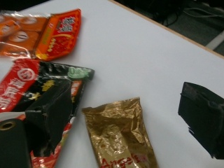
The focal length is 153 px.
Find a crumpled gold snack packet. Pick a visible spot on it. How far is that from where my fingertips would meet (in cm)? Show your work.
Where the fingertips would meet: at (122, 92), depth ~ 11.2 cm
Crumpled gold snack packet: at (120, 139), depth ~ 20.4 cm
Forward = object depth - fingertip depth = 20.4 - 11.2 = 9.2 cm
Right of the fingertips ~ 0.4 cm
Down from the fingertips ~ 6.8 cm
Distance = sqrt(forward**2 + right**2 + down**2) = sqrt(9.2**2 + 0.4**2 + 6.8**2) = 11.4 cm
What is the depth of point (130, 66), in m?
0.320
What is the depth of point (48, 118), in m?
0.065
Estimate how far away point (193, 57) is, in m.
0.342
